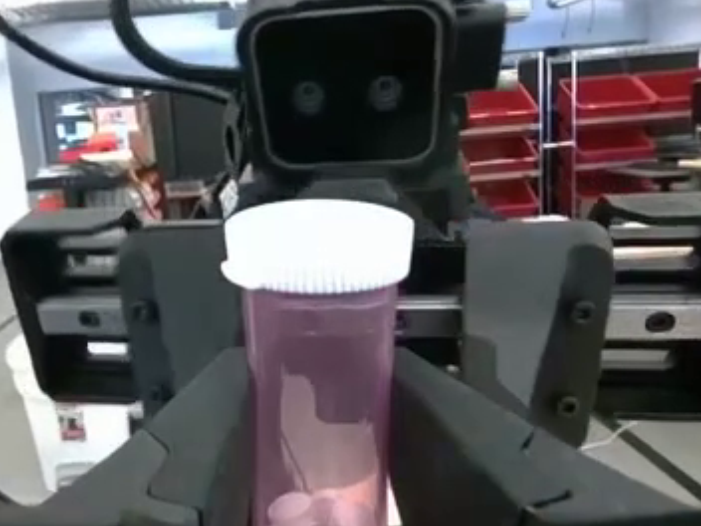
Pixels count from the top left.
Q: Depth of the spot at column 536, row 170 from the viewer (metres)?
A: 4.62
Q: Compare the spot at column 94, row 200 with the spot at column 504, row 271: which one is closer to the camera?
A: spot at column 504, row 271
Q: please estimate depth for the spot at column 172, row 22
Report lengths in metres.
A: 4.93
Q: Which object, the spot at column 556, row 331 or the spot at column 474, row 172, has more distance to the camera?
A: spot at column 474, row 172
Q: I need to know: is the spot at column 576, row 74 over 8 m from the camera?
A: no
